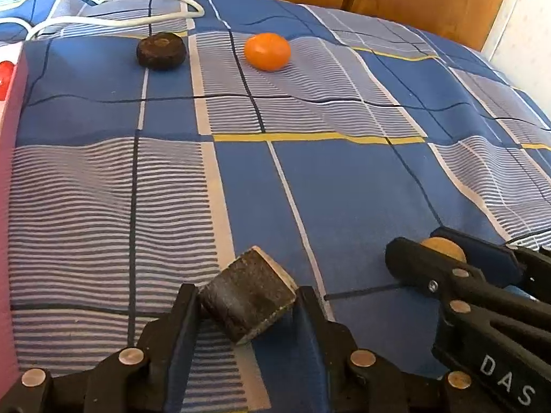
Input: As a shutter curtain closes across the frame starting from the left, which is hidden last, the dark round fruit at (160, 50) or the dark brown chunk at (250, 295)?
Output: The dark brown chunk
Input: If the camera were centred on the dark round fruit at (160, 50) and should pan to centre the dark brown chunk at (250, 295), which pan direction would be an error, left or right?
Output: Left
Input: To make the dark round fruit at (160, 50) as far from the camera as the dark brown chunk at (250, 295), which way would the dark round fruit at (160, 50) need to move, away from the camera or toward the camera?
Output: Toward the camera
